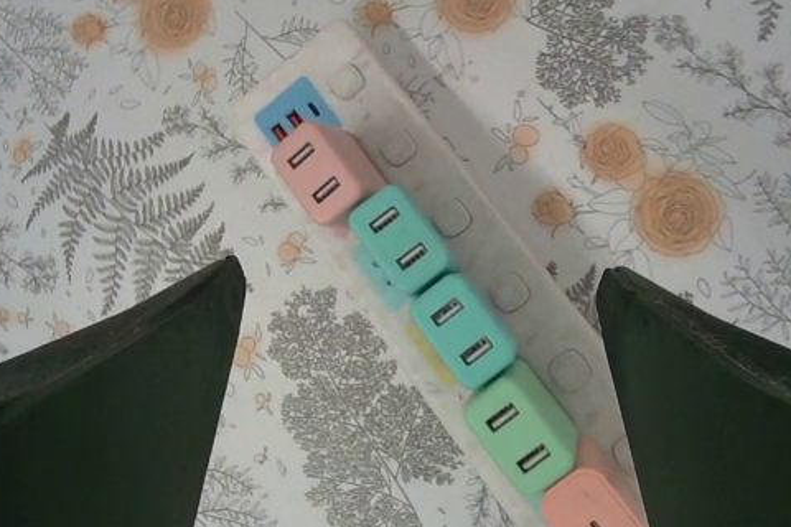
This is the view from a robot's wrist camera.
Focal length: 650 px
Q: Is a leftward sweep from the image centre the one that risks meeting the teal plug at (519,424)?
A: no
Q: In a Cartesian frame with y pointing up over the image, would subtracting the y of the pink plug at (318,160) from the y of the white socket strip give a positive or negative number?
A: negative
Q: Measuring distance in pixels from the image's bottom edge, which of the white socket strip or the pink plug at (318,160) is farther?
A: the pink plug
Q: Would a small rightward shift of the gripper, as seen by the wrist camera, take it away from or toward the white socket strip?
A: toward
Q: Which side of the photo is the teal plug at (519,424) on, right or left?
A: right
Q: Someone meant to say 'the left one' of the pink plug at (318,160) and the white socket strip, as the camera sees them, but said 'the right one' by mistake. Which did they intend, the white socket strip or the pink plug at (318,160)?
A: the pink plug
